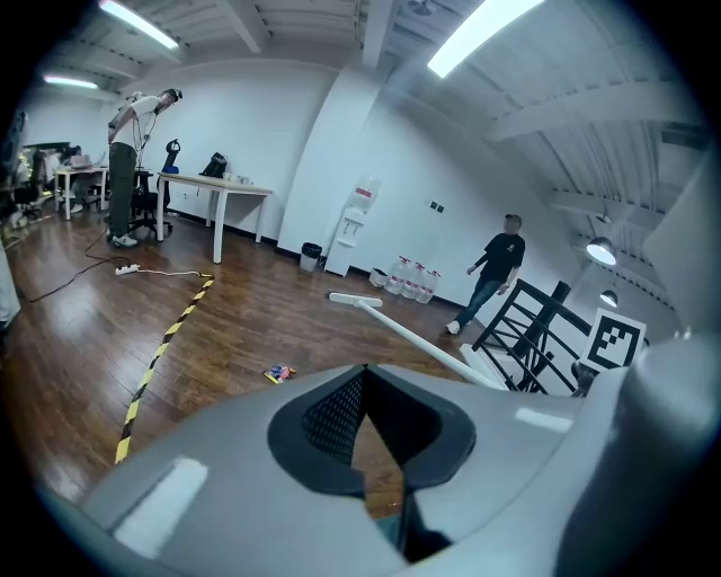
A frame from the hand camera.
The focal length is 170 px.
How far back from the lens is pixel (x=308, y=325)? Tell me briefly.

Seen from the camera, pixel (x=308, y=325) lies at a depth of 1.2 meters.

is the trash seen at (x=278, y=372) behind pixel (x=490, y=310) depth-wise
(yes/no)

no

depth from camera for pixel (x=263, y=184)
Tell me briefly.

Pixel (x=263, y=184) is at a depth of 1.9 meters.

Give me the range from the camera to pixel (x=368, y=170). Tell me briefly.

Seen from the camera, pixel (x=368, y=170) lies at a depth of 2.0 meters.

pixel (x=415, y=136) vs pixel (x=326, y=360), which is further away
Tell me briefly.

Seen from the camera, of pixel (x=415, y=136) and pixel (x=326, y=360) the further one is pixel (x=415, y=136).

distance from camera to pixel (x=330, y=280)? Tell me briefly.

Looking through the camera, pixel (x=330, y=280) is about 2.1 meters away.

